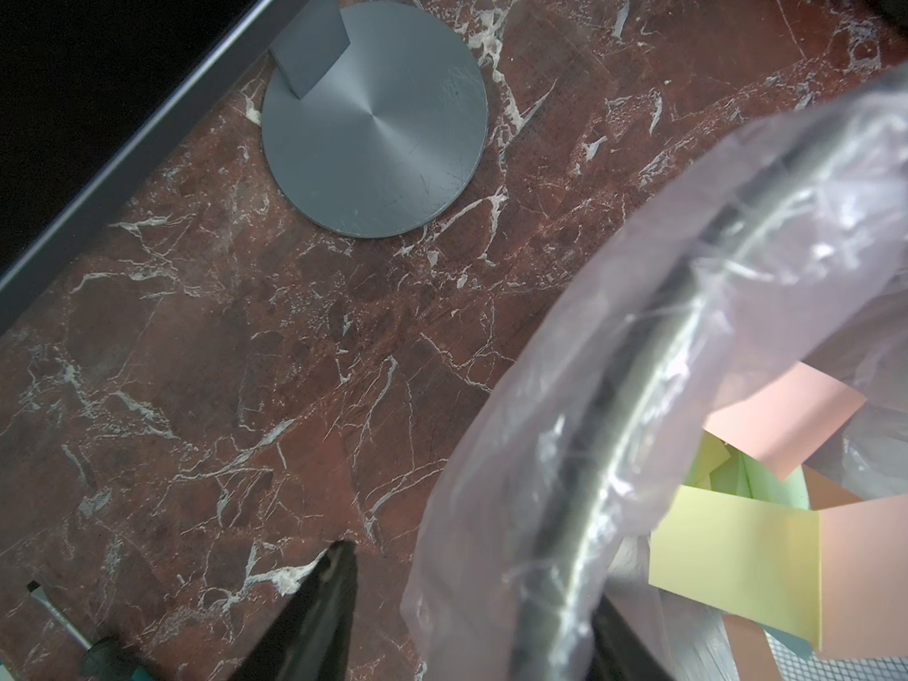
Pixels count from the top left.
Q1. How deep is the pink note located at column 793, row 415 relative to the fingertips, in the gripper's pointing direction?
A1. That'd be 86 mm.

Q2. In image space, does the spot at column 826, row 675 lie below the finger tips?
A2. Yes.

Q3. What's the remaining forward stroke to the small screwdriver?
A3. That'd be 102 mm.

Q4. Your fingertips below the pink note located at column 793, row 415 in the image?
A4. Yes.

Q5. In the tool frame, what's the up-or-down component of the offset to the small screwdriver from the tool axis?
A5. Moving 258 mm down aligns it.

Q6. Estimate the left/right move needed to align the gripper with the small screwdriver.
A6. Probably 274 mm to the left.

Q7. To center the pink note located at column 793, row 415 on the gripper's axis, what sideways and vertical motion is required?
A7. You'd move 168 mm to the right and 26 mm down.

